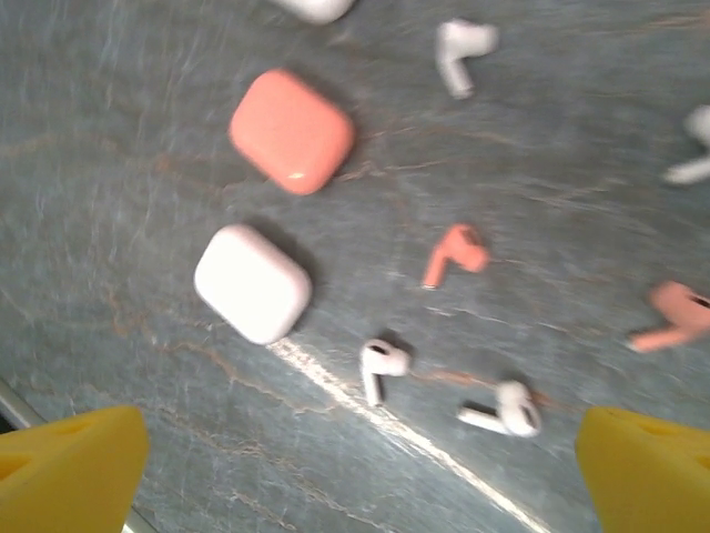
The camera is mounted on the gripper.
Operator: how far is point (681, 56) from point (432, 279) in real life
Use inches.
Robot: 5.2
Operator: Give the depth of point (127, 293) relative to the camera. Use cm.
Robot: 25.9
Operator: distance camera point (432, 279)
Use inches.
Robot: 7.7
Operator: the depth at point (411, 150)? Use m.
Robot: 0.203
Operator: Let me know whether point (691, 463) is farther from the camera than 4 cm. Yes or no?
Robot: Yes
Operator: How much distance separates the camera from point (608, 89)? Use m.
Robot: 0.177
